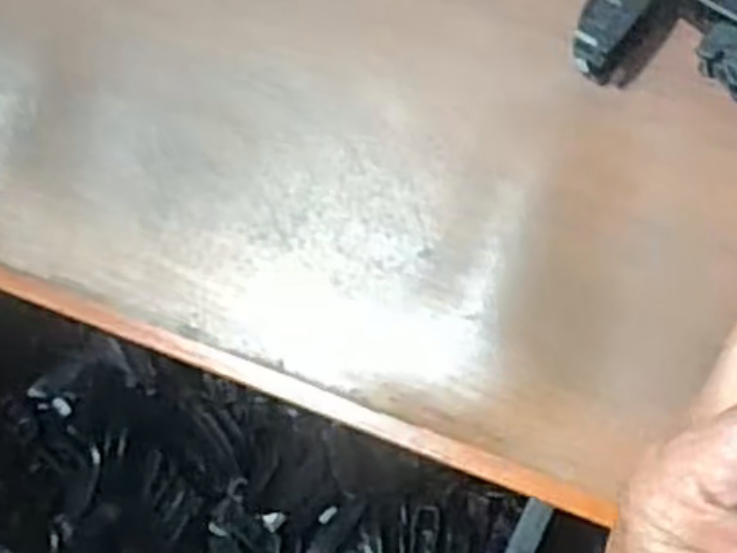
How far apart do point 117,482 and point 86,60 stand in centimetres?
46.1

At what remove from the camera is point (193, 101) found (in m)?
0.366

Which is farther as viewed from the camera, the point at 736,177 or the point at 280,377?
the point at 280,377

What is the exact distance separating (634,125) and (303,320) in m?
0.123

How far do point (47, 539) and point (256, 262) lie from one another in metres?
0.523

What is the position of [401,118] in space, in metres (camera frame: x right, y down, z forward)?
(0.013, -0.051, 0.347)

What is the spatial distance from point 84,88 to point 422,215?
4.82 inches

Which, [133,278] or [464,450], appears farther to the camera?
[133,278]

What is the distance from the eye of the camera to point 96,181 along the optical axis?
375mm

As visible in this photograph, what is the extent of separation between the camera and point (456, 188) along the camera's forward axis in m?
0.338

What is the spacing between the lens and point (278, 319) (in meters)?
0.346

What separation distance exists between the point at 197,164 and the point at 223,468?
0.427 metres

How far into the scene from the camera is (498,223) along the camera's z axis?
1.090 ft

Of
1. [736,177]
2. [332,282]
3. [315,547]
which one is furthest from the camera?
[315,547]

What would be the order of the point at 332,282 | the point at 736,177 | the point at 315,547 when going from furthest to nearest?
the point at 315,547 > the point at 332,282 > the point at 736,177

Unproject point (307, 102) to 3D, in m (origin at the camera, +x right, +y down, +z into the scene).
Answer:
(-0.017, -0.057, 0.356)

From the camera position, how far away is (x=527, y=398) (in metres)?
0.321

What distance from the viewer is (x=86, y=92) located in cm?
37.9

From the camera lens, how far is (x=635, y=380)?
12.11 inches

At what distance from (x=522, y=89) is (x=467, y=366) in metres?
0.091

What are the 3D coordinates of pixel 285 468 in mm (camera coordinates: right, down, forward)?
(-53, 134, 746)

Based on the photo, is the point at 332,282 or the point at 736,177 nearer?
the point at 736,177

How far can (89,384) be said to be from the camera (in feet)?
2.573
